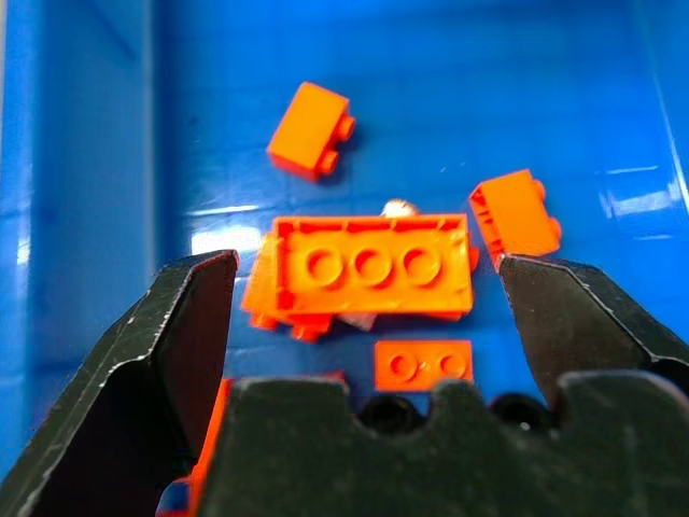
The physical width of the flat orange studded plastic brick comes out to 0.03 meters.
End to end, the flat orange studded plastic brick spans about 0.06 meters.
